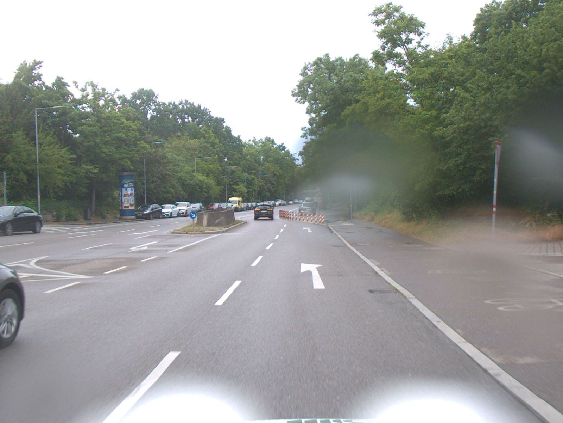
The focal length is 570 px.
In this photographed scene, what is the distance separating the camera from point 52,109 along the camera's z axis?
42786mm

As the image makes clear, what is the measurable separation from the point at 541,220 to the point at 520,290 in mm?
14795

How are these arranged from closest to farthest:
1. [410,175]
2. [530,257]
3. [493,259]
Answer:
[493,259] → [530,257] → [410,175]

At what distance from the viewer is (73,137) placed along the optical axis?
5008 centimetres

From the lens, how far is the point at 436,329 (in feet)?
23.6

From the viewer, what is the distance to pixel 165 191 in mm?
75058

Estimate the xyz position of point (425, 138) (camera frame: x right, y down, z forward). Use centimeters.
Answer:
(678, -329, 2647)

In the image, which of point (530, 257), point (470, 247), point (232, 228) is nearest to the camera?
point (530, 257)

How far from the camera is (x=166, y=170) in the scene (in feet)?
243

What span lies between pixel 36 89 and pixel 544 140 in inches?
1761

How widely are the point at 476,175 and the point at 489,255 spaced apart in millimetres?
7671

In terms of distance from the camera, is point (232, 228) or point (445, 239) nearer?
point (445, 239)

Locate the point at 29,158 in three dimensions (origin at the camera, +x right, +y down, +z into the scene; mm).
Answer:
(-18878, -3829, 43384)

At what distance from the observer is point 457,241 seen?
21529 mm

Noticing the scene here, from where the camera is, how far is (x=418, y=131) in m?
24.2

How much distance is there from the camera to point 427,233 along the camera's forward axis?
2506 centimetres

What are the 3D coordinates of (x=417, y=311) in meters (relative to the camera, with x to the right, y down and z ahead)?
(2.05, 1.43, 8.50)

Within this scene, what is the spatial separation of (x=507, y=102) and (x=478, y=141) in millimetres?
1883

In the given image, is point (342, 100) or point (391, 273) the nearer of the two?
point (391, 273)

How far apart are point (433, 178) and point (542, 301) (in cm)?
1692

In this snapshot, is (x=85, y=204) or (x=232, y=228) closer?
(x=232, y=228)

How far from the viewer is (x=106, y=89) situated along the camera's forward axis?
53281 millimetres

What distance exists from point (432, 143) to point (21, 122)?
32.4 metres
